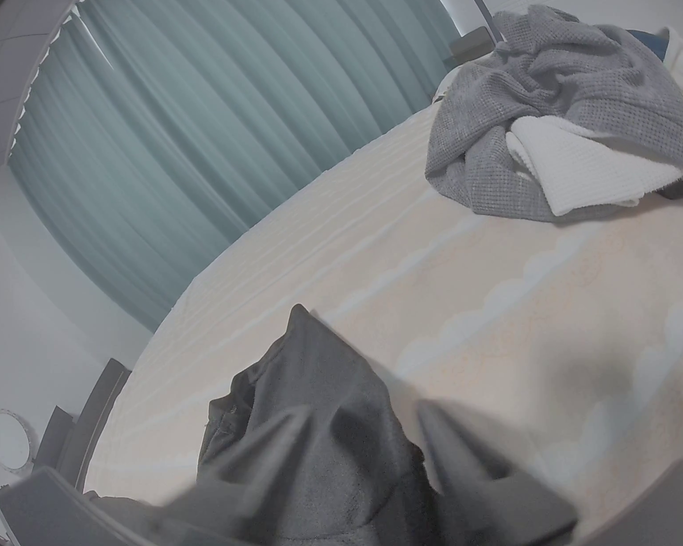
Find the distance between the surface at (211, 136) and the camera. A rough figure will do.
Close to 109 cm.
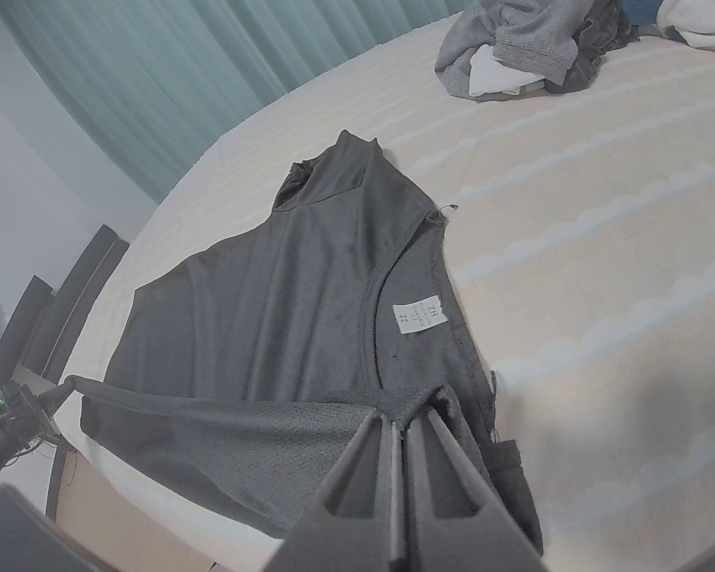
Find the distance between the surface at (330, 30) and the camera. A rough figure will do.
Close to 110 cm.
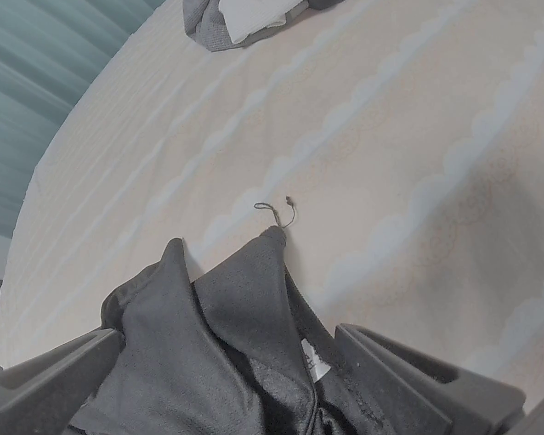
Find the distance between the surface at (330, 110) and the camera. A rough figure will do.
Close to 16 cm.
